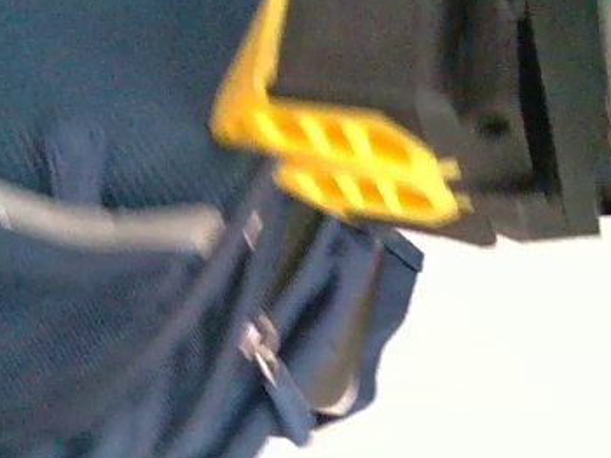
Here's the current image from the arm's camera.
Find the depth of the spot at pixel (461, 401).
1) 34.6 cm 2) 17.7 cm
=> 1
Give me the range from the camera to the spot at pixel (344, 41).
1) 13.2 cm 2) 8.0 cm
=> 1
Can you tell how far the spot at pixel (369, 55) is from the camera?
1) 12.6 cm 2) 36.1 cm 3) 17.9 cm 4) 25.4 cm
=> 1
Find the depth of the spot at pixel (390, 91).
1) 22.6 cm 2) 12.0 cm
=> 2
Camera-to-spot at pixel (604, 126) range?
1) 11.0 cm 2) 23.2 cm
=> 1
Work out how far the spot at pixel (356, 97) is from the camera's viewpoint.
1) 18.1 cm 2) 12.5 cm 3) 8.6 cm 4) 26.3 cm
=> 2
Tell me the distance from the camera to the spot at pixel (528, 58).
1) 17.6 cm 2) 12.1 cm 3) 37.6 cm 4) 25.7 cm
=> 2
